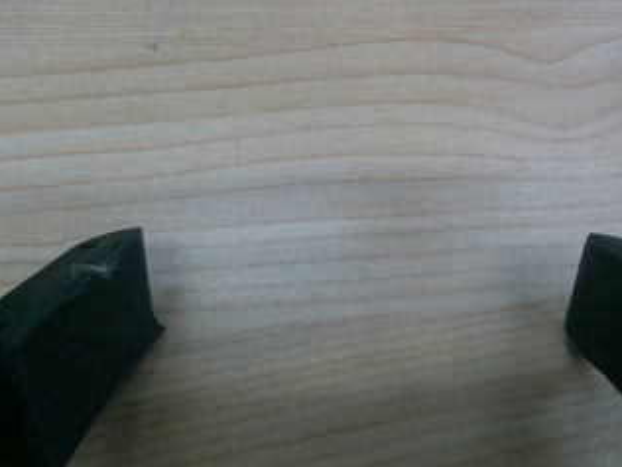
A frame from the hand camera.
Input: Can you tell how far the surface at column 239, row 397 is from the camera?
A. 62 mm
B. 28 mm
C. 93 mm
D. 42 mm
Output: C
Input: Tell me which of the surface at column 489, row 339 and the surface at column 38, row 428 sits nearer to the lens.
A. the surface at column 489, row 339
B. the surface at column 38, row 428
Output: B
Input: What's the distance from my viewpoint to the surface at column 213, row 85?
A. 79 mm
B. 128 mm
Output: B
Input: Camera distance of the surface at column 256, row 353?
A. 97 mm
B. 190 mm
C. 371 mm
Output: A
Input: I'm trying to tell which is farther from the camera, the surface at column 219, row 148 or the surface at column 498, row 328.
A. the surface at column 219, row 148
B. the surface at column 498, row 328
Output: A
